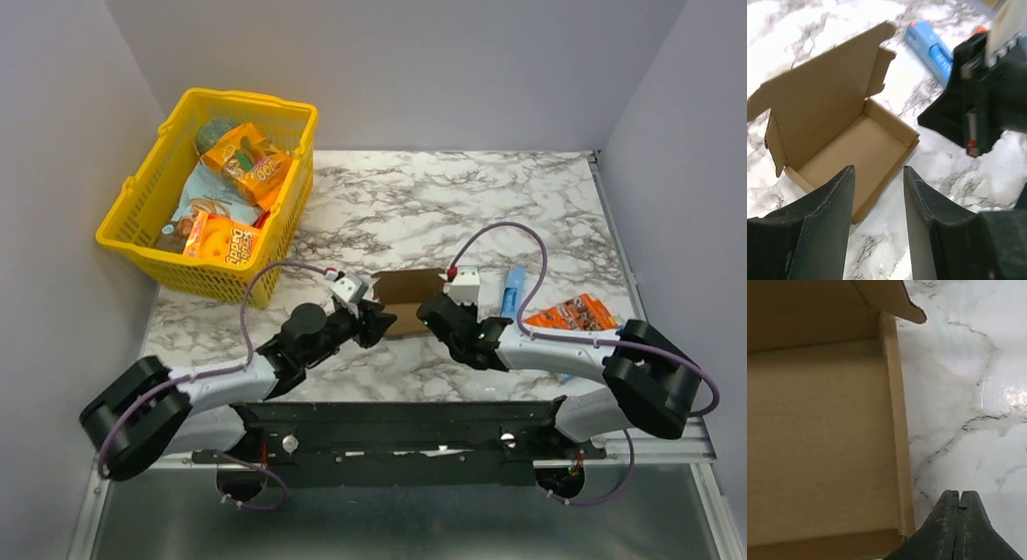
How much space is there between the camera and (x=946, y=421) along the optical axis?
0.182 m

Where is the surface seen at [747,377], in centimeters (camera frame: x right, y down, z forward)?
(-5.4, -1.7, 19.5)

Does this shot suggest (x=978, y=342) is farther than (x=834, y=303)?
Yes

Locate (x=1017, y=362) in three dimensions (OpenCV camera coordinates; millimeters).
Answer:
(53, -24, 178)

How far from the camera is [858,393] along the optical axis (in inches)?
7.33

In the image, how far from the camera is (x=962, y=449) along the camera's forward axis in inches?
7.07

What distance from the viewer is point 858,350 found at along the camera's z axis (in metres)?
0.187

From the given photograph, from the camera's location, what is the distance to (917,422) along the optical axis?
184mm

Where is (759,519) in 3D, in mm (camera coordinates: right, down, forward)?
(-49, 39, 188)

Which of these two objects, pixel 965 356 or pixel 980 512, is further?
pixel 965 356

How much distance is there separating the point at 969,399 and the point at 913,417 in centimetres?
2.4

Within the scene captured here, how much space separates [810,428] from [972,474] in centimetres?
6.7

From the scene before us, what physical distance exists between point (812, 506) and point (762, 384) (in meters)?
0.053

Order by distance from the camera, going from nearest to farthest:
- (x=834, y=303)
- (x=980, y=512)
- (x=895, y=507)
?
(x=980, y=512), (x=834, y=303), (x=895, y=507)

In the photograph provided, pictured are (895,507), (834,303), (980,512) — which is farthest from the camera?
(895,507)

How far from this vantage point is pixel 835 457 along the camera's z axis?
185 mm

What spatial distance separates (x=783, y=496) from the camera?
7.38 inches

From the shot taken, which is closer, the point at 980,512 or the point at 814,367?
the point at 980,512

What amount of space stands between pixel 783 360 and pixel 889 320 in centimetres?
5.2

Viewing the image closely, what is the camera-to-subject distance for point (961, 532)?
0.339ft

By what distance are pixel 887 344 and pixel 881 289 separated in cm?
2.7

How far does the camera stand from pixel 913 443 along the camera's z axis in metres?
0.183

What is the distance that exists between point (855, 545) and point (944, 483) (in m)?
0.042
